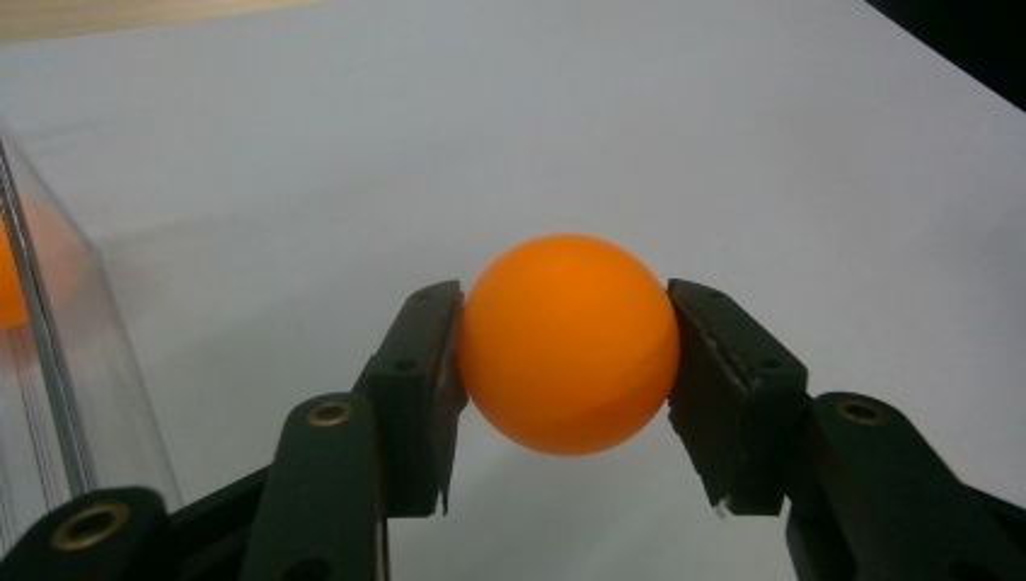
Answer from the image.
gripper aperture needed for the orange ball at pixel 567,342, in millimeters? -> Best guess: 36mm.
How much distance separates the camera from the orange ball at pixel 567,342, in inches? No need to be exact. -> 3in, roughly.
